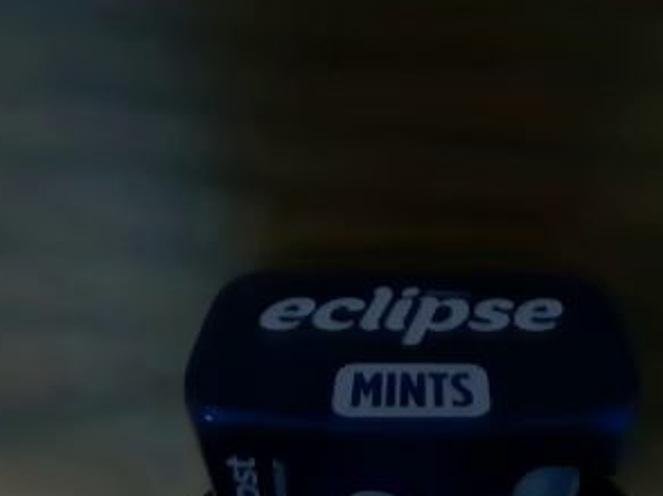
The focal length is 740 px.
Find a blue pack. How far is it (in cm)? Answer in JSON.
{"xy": [413, 400], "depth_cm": 6.5}
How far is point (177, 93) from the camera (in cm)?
7.7
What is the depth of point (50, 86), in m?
0.08
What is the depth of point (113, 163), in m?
0.08
